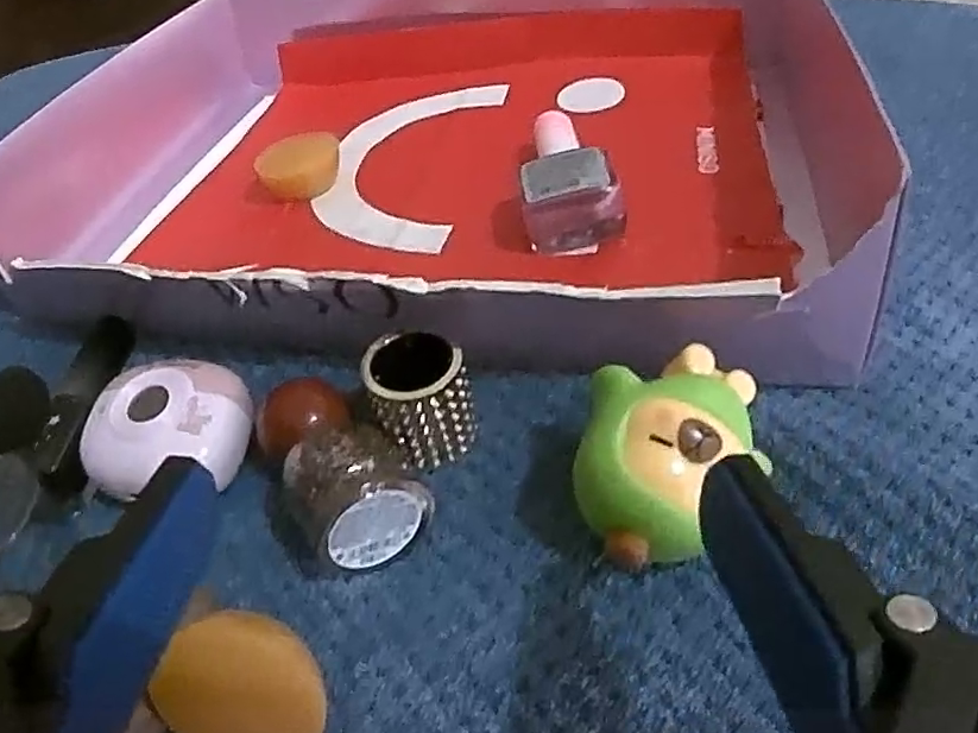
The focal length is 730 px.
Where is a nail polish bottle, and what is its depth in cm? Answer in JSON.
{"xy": [569, 193], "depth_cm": 23.8}
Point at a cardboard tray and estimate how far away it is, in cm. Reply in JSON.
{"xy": [61, 198], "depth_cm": 29.0}
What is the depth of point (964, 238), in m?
0.216
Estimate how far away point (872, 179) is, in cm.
16.6
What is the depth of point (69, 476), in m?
0.186
